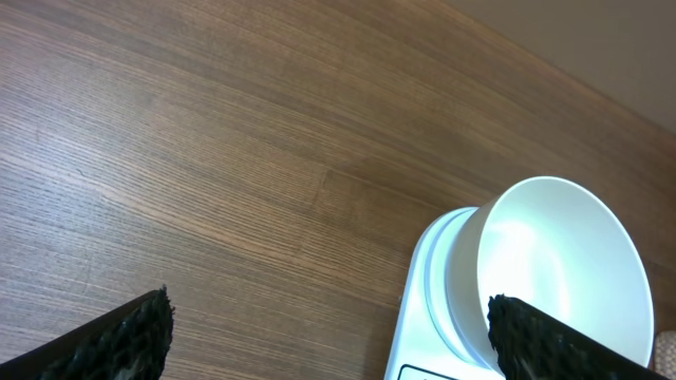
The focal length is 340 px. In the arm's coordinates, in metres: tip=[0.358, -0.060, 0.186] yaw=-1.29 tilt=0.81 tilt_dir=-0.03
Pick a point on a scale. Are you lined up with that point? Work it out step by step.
Scale: pixel (430, 355)
Going straight down, the gripper lands at: (261, 303)
Error right in the picture: about 0.139 m
Error up in the picture: about -0.040 m
Picture right, in the arm's axes = (cos(yaw), sin(yaw)) = (cos(-1.29), sin(-1.29)) = (0.277, -0.961)
Picture up, in the arm's axes = (-sin(yaw), cos(yaw)) = (0.961, 0.277)
Move = error right * picture right + error up * picture up = 0.139 * (0.277, -0.961) + (-0.040) * (0.961, 0.277) = (0.000, -0.145) m
Goal = tip + move = (0.358, -0.060) + (0.000, -0.145) = (0.358, -0.205) m
Distance to move = sqrt(0.000^2 + (-0.145)^2) = 0.145 m
Lined up (within 0.02 m)? 0.145 >= 0.02, so no
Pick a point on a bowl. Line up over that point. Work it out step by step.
Bowl: pixel (545, 252)
Going straight down, the gripper lands at: (261, 303)
Error right in the picture: about 0.256 m
Error up in the picture: about 0.047 m
Picture right, in the arm's axes = (cos(yaw), sin(yaw)) = (cos(-1.29), sin(-1.29)) = (0.277, -0.961)
Picture up, in the arm's axes = (-sin(yaw), cos(yaw)) = (0.961, 0.277)
Move = error right * picture right + error up * picture up = 0.256 * (0.277, -0.961) + 0.047 * (0.961, 0.277) = (0.116, -0.233) m
Goal = tip + move = (0.358, -0.060) + (0.116, -0.233) = (0.474, -0.293) m
Distance to move = sqrt(0.116^2 + (-0.233)^2) = 0.260 m
Lined up already (within 0.02 m)? 0.260 >= 0.02, so no
